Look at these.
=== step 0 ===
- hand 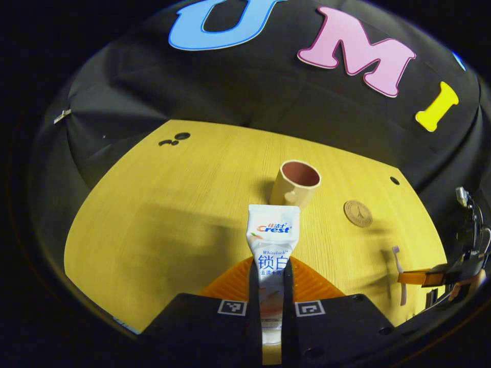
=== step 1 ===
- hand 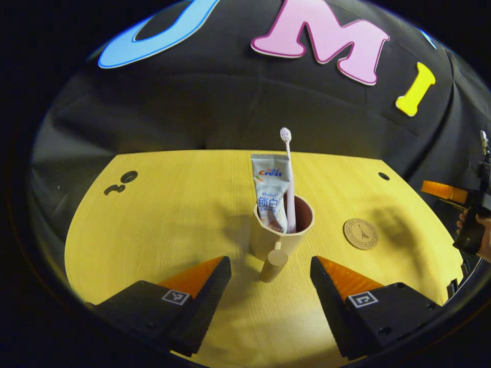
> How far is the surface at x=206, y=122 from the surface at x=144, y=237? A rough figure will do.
~13 inches
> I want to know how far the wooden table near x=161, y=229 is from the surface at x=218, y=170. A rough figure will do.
~8 inches
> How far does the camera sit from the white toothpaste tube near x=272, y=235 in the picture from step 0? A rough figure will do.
~5 inches
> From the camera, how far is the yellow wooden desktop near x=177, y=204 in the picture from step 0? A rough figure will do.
~12 inches
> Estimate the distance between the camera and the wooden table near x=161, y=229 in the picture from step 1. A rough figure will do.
~10 inches
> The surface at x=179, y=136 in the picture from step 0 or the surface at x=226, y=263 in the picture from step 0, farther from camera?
The surface at x=179, y=136 in the picture from step 0
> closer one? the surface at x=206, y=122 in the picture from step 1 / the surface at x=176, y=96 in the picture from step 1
The surface at x=176, y=96 in the picture from step 1
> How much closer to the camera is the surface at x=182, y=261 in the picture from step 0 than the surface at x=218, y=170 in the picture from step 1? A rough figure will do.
7 inches
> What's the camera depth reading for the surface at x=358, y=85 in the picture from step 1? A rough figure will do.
~11 inches
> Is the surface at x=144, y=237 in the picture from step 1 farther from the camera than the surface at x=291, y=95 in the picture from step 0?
No
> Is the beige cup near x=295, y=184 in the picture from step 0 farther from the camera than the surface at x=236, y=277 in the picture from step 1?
Yes
